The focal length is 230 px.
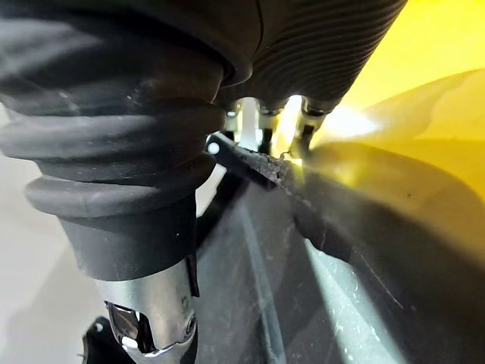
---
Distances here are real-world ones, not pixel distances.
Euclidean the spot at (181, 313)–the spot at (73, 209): 6 cm.
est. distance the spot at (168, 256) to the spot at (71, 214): 3 cm.
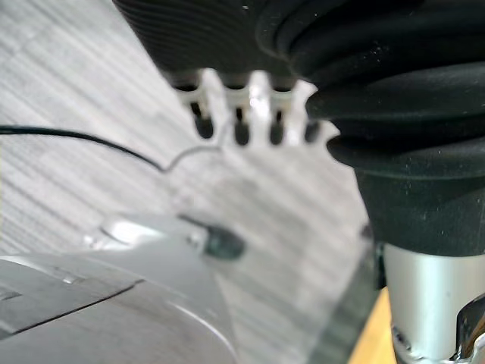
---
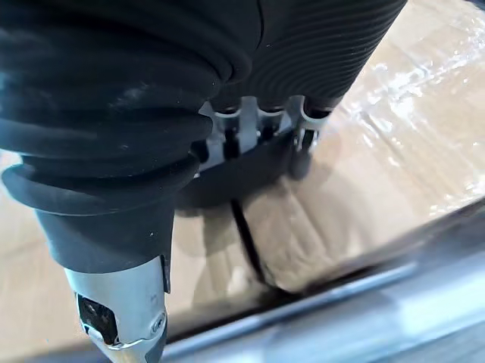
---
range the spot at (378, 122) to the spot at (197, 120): 17 cm.
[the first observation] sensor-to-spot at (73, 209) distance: 6 cm.
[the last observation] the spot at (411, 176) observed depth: 15 cm.
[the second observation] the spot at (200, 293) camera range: 16 cm.
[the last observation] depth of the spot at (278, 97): 9 cm.
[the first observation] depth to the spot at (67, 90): 4 cm.
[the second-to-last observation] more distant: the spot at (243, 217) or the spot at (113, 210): The spot at (243, 217).
